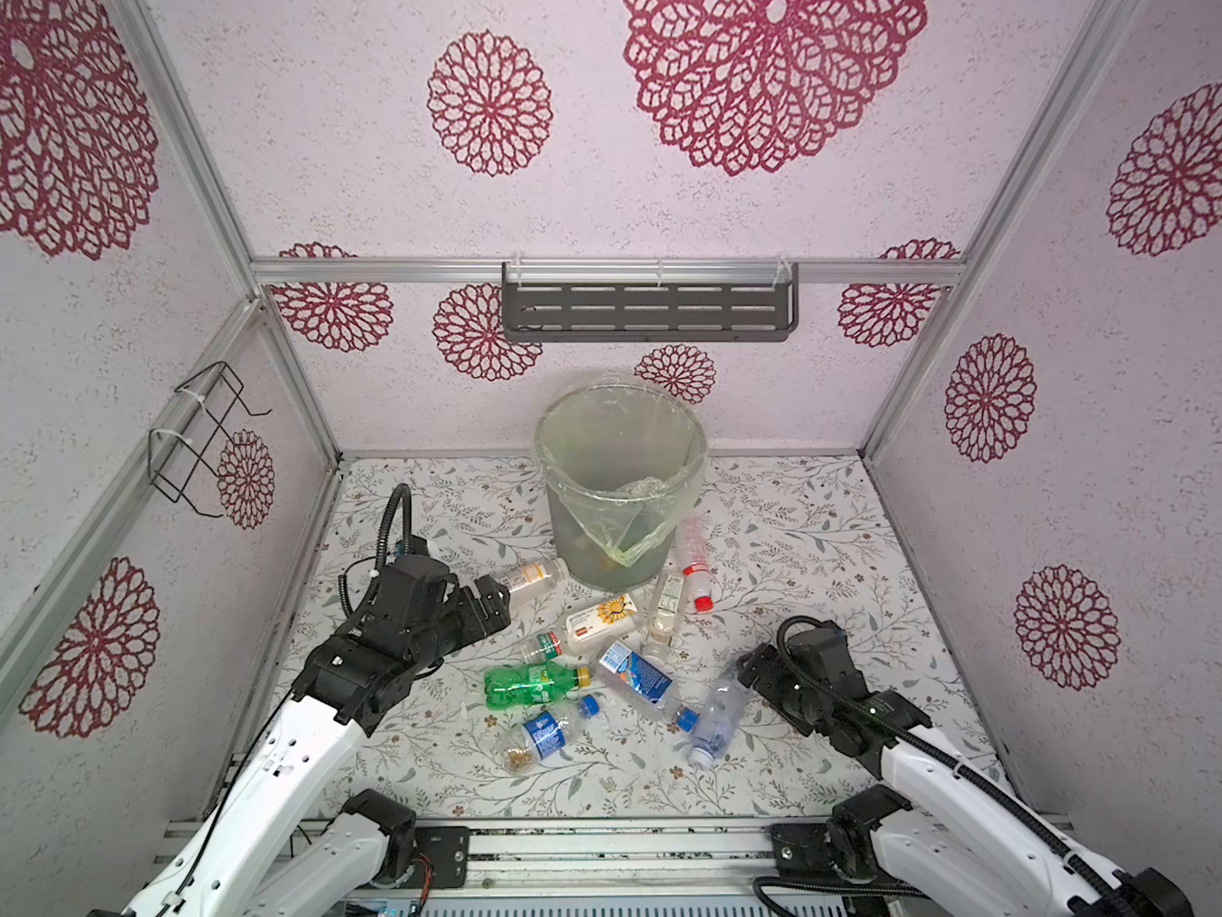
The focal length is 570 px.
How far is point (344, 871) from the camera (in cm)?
58.3
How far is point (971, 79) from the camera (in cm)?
76.2
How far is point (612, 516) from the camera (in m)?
0.805
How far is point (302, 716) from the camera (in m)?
0.478
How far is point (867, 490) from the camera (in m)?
1.180
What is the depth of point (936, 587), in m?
1.074
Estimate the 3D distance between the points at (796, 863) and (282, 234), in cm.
119.1
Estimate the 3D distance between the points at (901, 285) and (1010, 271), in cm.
15.5
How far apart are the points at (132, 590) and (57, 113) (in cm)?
54.2
